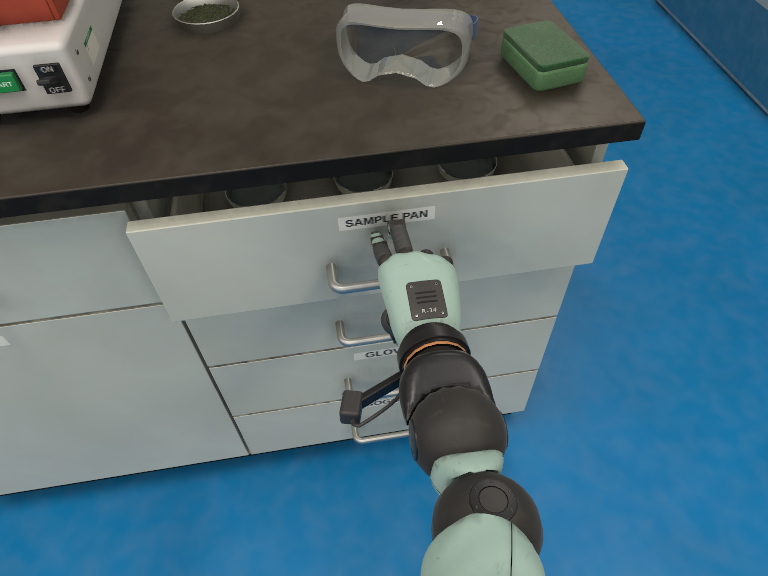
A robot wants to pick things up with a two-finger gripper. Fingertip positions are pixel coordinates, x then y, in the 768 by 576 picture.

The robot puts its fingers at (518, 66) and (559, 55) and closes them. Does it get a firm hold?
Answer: No

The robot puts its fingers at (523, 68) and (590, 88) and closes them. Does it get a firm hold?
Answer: No

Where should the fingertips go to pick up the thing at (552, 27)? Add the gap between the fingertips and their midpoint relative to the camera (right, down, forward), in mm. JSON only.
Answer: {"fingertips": [[521, 82], [590, 74]], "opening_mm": 82, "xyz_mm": [197, -240, 647]}

